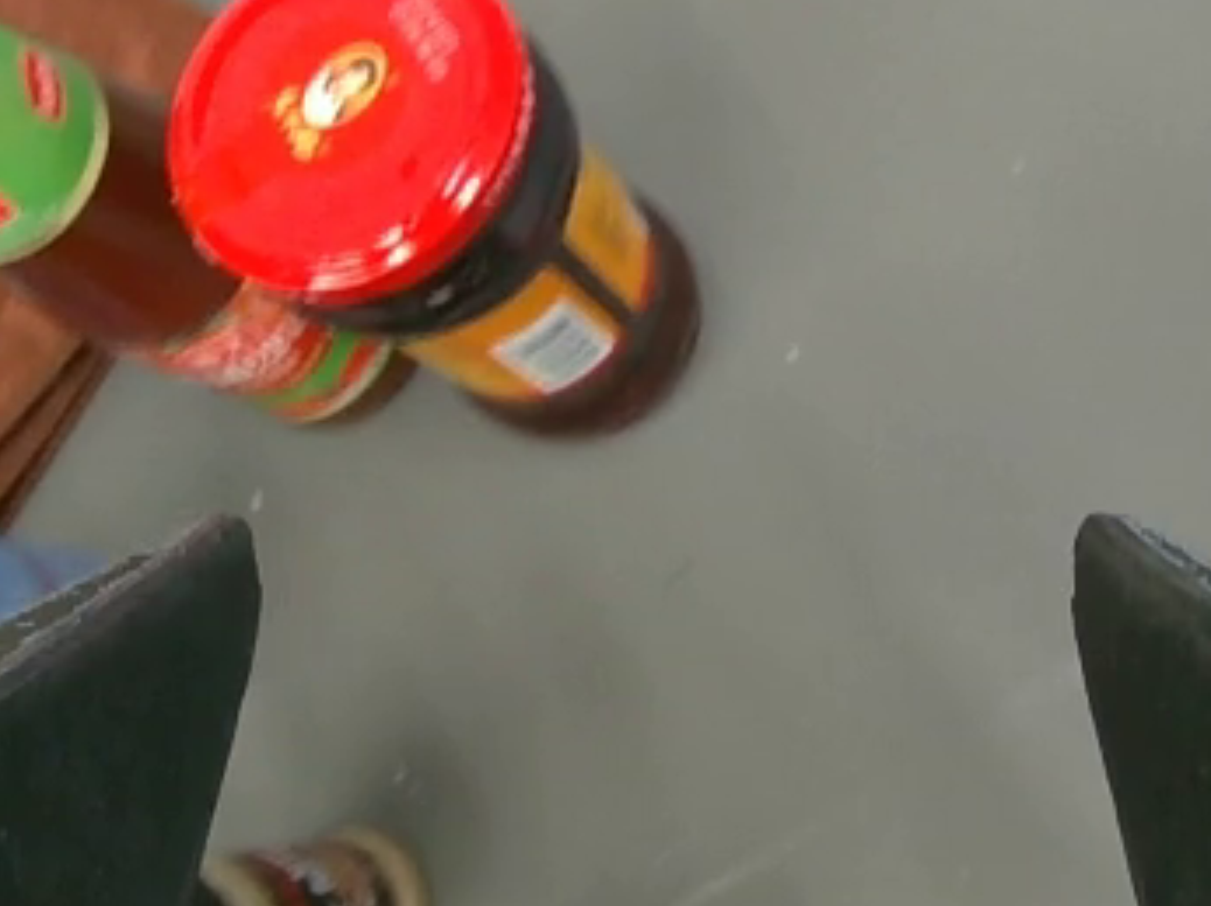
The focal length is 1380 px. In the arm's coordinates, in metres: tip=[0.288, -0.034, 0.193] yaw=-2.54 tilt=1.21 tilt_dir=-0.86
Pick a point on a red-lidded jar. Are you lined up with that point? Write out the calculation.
Red-lidded jar: pixel (383, 162)
Spot straight below the gripper: (888, 690)
Offset right in the image: about -0.061 m
Offset up in the image: about 0.074 m
Image right, in the arm's axes = (cos(yaw), sin(yaw)) = (cos(-2.54), sin(-2.54)) = (-0.824, -0.566)
Image up, in the arm's axes = (-sin(yaw), cos(yaw)) = (0.566, -0.824)
Move = offset right * image right + offset up * image up = -0.061 * (-0.824, -0.566) + 0.074 * (0.566, -0.824) = (0.092, -0.026) m
Target = tip + move = (0.288, -0.034) + (0.092, -0.026) = (0.380, -0.060) m
Length of the move = sqrt(0.092^2 + (-0.026)^2) = 0.096 m
Lined up (within 0.02 m)? 0.096 >= 0.02, so no
